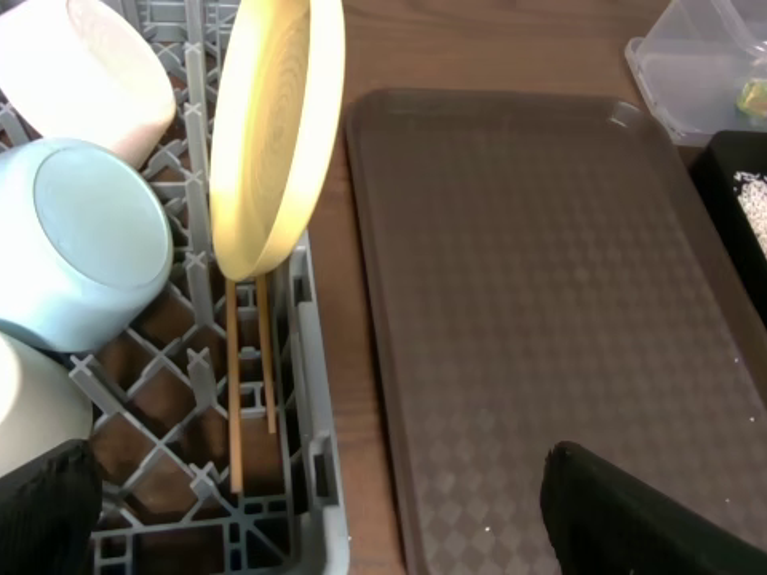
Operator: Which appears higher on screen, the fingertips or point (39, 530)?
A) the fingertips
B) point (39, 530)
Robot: A
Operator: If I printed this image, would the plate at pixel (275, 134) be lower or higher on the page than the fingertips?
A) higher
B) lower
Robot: A
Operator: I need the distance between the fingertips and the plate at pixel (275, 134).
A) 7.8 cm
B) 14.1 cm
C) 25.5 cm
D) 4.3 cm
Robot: C
